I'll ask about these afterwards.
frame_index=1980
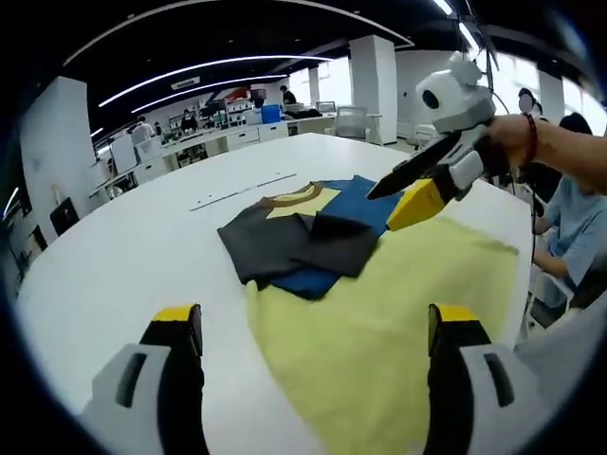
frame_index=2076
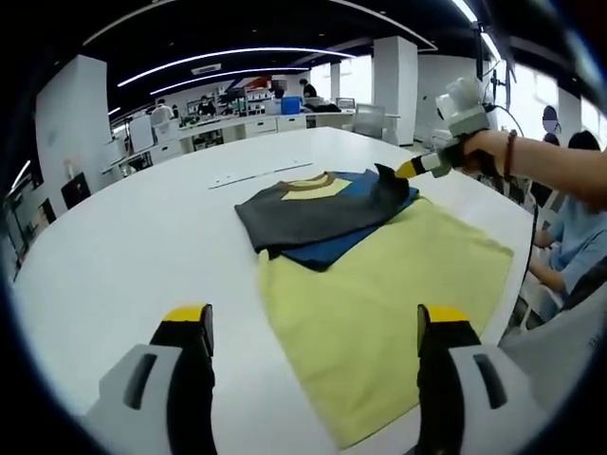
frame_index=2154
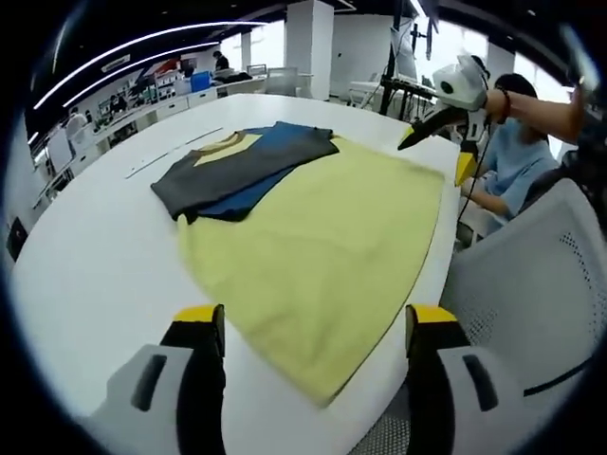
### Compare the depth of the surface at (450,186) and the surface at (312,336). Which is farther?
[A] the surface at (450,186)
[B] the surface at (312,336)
A

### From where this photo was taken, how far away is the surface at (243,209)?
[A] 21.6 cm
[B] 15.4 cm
A

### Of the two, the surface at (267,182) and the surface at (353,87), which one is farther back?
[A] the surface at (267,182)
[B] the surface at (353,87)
B

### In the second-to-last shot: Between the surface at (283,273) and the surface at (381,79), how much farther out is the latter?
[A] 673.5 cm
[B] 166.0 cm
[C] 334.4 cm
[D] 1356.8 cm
C

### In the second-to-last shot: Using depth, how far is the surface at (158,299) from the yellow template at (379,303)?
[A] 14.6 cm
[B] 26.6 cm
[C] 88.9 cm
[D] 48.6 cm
B

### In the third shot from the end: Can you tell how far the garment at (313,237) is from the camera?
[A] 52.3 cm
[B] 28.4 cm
B

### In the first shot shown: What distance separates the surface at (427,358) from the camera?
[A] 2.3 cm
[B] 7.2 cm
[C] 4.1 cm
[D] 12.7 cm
D

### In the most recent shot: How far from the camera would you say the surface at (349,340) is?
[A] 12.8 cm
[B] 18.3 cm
A

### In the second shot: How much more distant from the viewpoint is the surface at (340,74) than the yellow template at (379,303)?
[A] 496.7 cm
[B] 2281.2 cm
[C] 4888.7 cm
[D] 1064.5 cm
A

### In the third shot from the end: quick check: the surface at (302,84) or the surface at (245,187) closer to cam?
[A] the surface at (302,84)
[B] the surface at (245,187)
B

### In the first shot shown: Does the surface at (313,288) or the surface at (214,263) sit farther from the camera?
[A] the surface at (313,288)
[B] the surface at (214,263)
B

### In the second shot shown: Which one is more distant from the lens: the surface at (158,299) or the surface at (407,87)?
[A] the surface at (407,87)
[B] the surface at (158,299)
A

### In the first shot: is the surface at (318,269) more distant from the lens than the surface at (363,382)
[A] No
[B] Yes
B

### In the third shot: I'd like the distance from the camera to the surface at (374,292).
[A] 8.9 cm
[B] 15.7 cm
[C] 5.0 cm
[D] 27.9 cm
B

